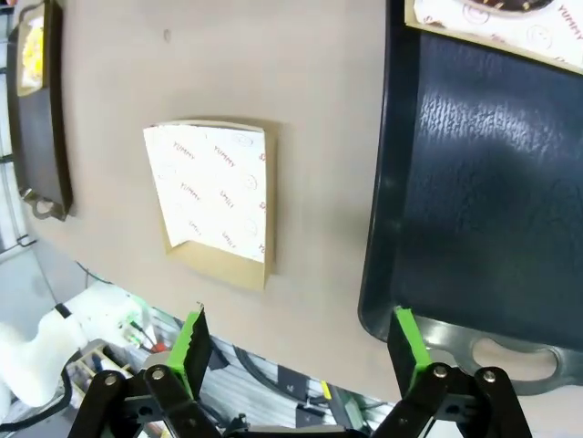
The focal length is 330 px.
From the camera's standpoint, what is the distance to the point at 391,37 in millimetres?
174

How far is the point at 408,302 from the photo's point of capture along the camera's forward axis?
25.5cm

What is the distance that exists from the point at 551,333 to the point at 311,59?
0.969ft

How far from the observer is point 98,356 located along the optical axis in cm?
278.9

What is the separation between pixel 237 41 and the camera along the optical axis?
0.823 feet

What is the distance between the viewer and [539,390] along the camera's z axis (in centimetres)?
19.7

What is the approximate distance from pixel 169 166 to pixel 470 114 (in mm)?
264

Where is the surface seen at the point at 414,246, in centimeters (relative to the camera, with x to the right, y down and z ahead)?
(9.2, 1.5, 23.8)

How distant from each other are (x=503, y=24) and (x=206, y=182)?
28.2 cm

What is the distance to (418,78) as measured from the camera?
19.4 centimetres

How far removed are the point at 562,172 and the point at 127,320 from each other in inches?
33.05

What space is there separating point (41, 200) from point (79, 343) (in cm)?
33.2

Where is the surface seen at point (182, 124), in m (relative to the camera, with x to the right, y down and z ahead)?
(-0.098, -0.092, 0.276)

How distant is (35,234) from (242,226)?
3.879 m

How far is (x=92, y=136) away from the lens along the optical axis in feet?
1.282

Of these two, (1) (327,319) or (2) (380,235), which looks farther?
(1) (327,319)

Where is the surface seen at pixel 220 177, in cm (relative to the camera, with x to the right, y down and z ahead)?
(-6.7, -4.7, 30.5)

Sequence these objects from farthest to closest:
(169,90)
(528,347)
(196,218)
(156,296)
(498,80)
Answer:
(156,296), (196,218), (169,90), (528,347), (498,80)

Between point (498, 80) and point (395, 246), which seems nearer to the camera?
point (498, 80)

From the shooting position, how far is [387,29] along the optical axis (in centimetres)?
17.3

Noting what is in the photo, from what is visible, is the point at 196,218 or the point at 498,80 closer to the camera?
the point at 498,80

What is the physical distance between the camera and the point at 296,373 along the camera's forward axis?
1.823ft

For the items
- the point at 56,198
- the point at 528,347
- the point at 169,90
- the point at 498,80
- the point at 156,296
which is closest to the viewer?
the point at 498,80
